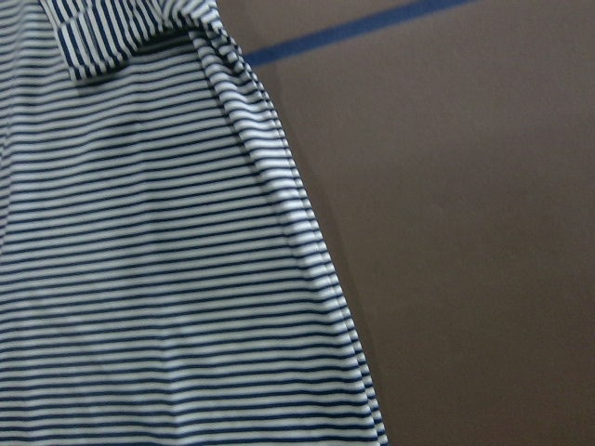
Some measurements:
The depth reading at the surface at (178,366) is 244 millimetres.
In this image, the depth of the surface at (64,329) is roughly 259 millimetres.
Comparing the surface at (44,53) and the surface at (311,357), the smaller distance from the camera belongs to the surface at (311,357).
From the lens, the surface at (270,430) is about 235 millimetres away.
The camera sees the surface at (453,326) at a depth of 223 millimetres.
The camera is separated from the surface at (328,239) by 239 millimetres.
